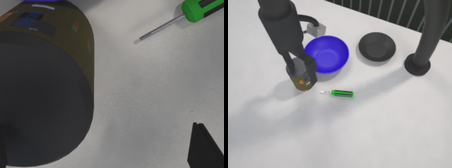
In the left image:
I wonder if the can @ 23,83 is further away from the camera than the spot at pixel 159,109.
No.
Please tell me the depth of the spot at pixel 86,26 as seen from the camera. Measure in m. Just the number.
0.19
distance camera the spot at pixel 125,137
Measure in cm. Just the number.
27
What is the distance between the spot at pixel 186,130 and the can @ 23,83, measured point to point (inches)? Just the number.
8
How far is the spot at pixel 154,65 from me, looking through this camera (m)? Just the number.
0.24
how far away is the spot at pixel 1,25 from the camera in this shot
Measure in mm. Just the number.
118
